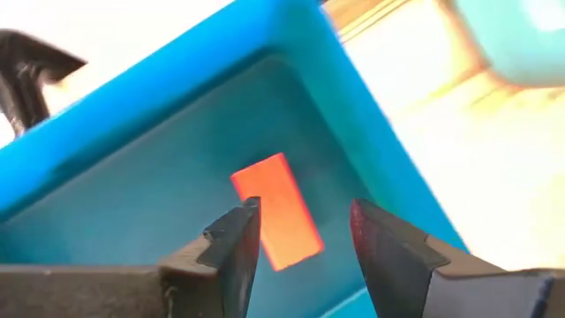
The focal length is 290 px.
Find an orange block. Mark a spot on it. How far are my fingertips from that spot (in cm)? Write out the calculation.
Where the fingertips would meet: pixel (310, 211), depth ≈ 11.0 cm
Orange block: pixel (291, 238), depth ≈ 15.8 cm
Forward = object depth − fingertip depth = 15.8 − 11.0 = 4.8 cm
Right of the fingertips ≈ -0.6 cm
Down from the fingertips ≈ 2.4 cm
Total distance = √(forward² + right² + down²) = √(4.8² + (-0.6)² + 2.4²) = 5.4 cm
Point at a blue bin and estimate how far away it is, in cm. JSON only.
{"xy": [248, 93], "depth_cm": 18.7}
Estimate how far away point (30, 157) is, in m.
0.137
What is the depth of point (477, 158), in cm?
19.3
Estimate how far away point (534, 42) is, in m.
0.148
